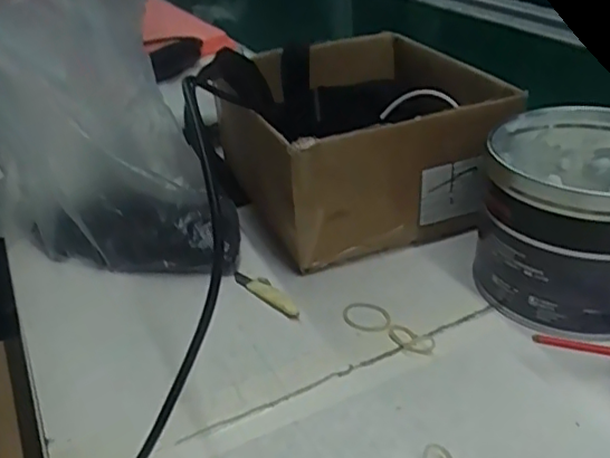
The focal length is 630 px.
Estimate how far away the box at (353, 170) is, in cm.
54.4
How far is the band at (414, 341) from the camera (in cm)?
39.7
